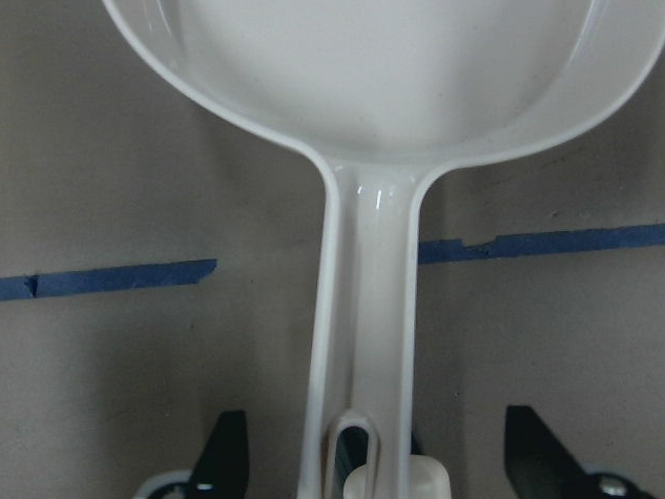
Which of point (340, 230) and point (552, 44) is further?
point (552, 44)

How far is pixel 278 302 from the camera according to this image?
0.217 m

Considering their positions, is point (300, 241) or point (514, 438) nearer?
point (514, 438)

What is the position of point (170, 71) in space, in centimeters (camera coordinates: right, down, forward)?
(-4.9, -5.4, 14.9)

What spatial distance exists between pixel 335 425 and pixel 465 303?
0.106 metres

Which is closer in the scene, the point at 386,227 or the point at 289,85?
the point at 386,227

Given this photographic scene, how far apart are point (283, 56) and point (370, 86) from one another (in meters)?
0.040

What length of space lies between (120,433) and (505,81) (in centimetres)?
23.3

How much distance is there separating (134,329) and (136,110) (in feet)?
0.311

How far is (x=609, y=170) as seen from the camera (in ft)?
0.742

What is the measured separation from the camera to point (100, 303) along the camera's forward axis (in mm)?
211

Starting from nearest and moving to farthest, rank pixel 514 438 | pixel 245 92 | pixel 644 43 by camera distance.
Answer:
pixel 514 438
pixel 644 43
pixel 245 92

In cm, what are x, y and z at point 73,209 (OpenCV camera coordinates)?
(-11.2, -1.7, 21.0)

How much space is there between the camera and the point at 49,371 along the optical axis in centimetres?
21.1

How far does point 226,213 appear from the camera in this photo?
0.214 m

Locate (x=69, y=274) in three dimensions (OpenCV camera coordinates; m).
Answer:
(-0.113, 0.011, 0.210)

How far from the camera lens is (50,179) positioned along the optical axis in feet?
0.686

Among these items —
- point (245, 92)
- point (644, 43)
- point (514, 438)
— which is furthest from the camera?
point (245, 92)

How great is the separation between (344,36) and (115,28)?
9.9 cm

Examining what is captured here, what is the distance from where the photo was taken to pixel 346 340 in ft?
0.478

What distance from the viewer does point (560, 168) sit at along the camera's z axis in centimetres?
22.5

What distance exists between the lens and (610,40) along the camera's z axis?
0.647 ft

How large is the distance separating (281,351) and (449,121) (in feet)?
0.420
